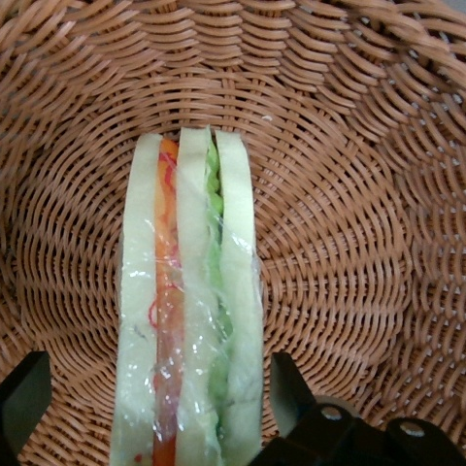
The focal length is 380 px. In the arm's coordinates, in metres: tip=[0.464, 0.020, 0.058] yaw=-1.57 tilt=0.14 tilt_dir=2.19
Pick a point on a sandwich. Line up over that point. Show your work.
Sandwich: pixel (186, 310)
Where the gripper would land: (163, 358)
Gap right in the picture ≈ 0.014 m
Gap up in the picture ≈ 0.035 m
Picture right, in the arm's axes = (cos(yaw), sin(yaw)) = (cos(-1.57), sin(-1.57)) = (0.001, -1.000)
Picture up, in the arm's axes = (-sin(yaw), cos(yaw)) = (1.000, 0.001)
Move = gap right * picture right + gap up * picture up = 0.014 * (0.001, -1.000) + 0.035 * (1.000, 0.001) = (0.035, -0.014) m
Target = tip + move = (0.464, 0.020) + (0.035, -0.014) = (0.499, 0.006) m
Distance to move = sqrt(0.035^2 + (-0.014)^2) = 0.038 m
Already lined up (within 0.02 m)? 0.038 >= 0.02, so no
